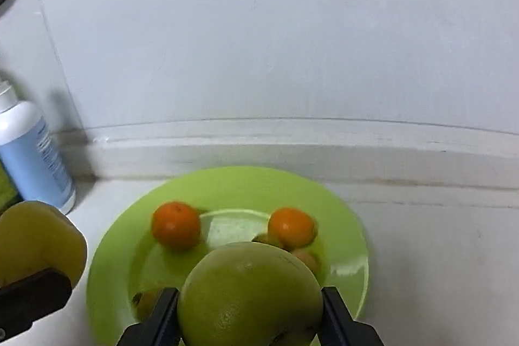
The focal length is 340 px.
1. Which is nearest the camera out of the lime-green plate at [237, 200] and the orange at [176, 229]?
That would be the orange.
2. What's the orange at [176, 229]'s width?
The orange at [176, 229]: about 4.0 cm.
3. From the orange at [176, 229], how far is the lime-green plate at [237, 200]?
They're about 7.1 cm apart.
